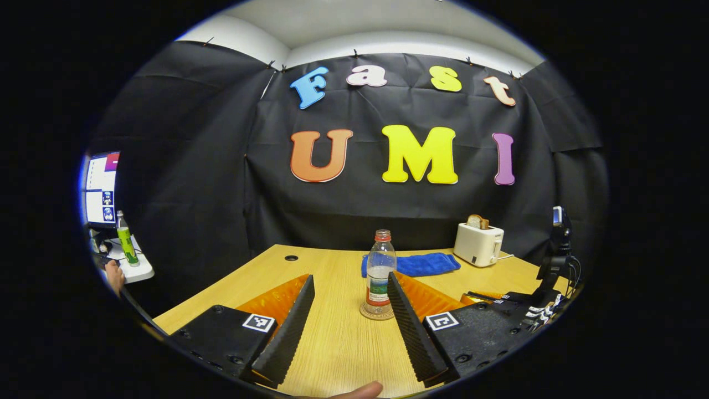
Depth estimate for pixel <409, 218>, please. 682 millimetres
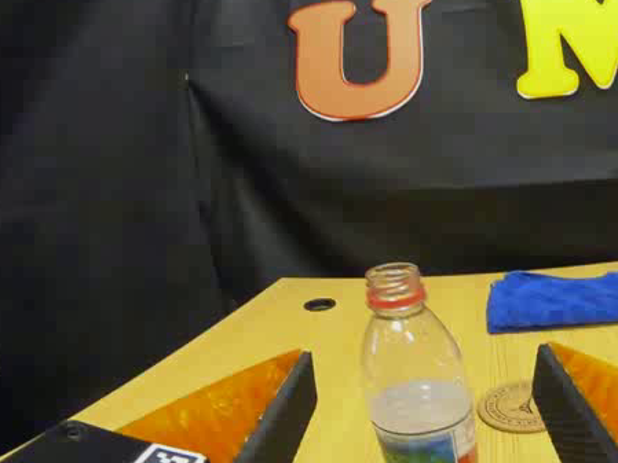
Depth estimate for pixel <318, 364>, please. 485 millimetres
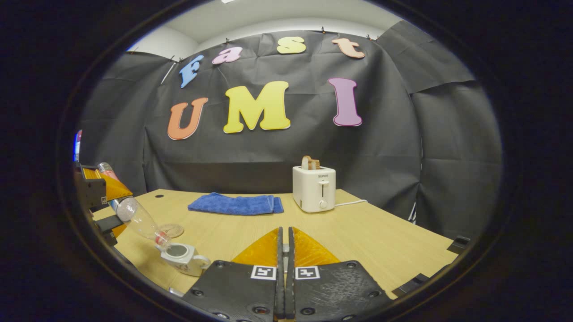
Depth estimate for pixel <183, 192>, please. 762 millimetres
